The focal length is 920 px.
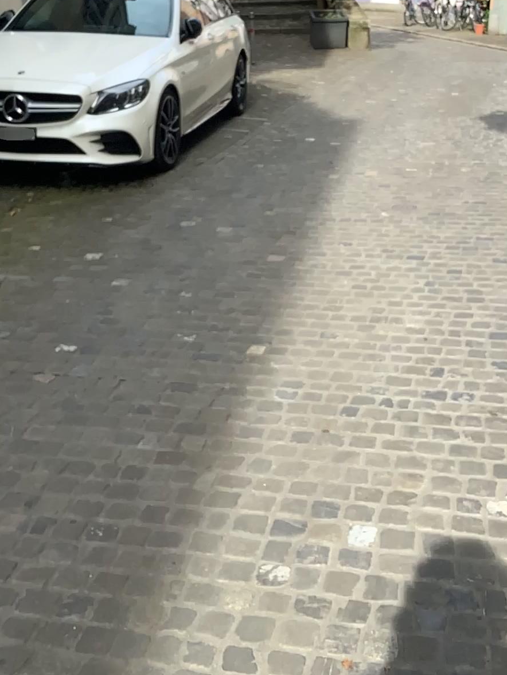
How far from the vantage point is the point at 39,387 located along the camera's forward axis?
3562 mm

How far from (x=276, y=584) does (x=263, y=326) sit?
5.69 ft

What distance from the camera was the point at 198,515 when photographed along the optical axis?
2.73 m

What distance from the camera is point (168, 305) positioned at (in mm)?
4307

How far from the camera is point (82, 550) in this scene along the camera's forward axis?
2599 mm

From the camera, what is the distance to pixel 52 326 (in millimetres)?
4117

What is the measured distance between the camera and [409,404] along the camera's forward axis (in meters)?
3.33

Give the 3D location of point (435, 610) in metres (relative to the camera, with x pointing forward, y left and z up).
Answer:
(2.32, -0.45, -0.67)

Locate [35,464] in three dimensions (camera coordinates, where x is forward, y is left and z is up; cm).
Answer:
(303, 69, -40)

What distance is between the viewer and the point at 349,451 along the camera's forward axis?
304 centimetres

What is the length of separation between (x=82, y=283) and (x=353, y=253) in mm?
1396

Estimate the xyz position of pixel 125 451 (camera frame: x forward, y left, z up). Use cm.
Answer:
(309, 42, -37)

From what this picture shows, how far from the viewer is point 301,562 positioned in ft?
8.24

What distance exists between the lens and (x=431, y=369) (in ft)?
11.7
